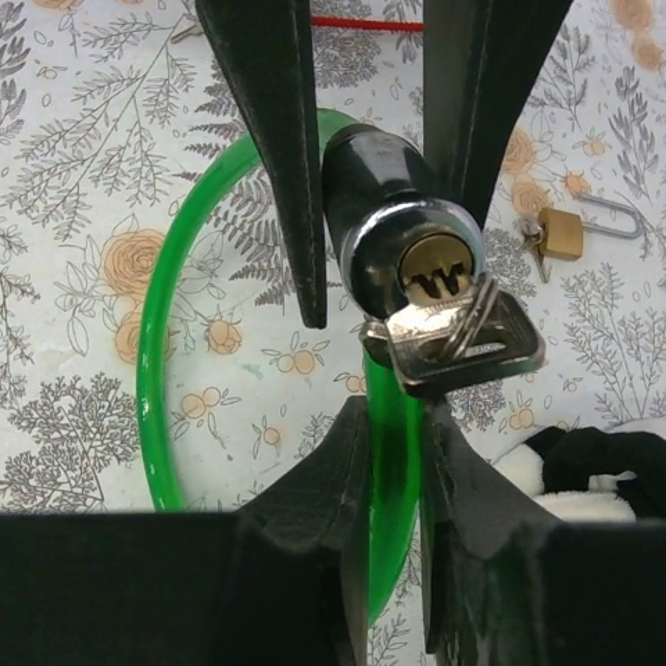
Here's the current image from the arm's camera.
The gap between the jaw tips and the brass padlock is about 10.2 inches.
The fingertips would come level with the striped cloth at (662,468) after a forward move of 2.3 inches.
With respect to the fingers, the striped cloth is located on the right.
